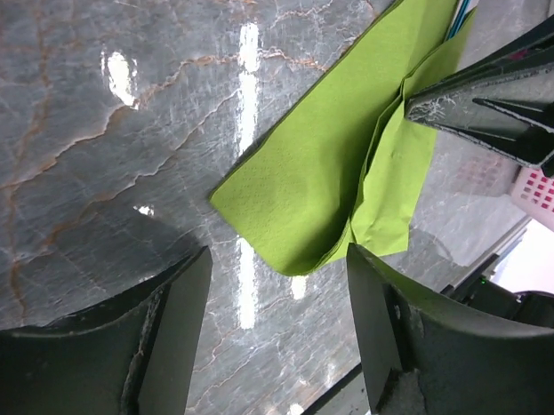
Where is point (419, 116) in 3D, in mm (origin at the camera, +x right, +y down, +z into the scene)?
(82, -52, 200)

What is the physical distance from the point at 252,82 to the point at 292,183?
0.176ft

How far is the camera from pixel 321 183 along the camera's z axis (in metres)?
0.183

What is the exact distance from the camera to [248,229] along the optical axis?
6.43 inches

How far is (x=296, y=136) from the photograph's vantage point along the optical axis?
160 mm

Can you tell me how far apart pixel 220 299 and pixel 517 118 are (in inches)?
7.19

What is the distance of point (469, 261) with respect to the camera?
0.514 metres

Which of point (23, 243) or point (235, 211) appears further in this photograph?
point (235, 211)

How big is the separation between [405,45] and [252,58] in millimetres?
98

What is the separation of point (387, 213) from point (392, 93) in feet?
0.268

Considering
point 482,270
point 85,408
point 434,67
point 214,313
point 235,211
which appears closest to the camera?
point 85,408

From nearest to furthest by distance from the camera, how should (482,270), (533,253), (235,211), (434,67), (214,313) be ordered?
1. (235,211)
2. (214,313)
3. (434,67)
4. (482,270)
5. (533,253)

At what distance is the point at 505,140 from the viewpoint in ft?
0.654

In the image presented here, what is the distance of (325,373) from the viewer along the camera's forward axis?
0.310 metres

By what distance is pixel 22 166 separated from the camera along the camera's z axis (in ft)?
0.313

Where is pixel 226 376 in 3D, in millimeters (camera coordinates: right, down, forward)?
(-30, 100, 204)

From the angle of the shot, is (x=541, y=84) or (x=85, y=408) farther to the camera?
(x=541, y=84)

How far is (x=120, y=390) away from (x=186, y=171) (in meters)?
0.079

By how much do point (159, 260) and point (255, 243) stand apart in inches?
1.90

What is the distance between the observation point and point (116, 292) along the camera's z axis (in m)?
0.131

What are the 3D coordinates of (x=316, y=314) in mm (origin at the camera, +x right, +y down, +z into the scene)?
(28, 76, 247)

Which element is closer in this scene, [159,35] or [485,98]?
[159,35]

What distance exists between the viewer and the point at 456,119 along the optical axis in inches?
7.77
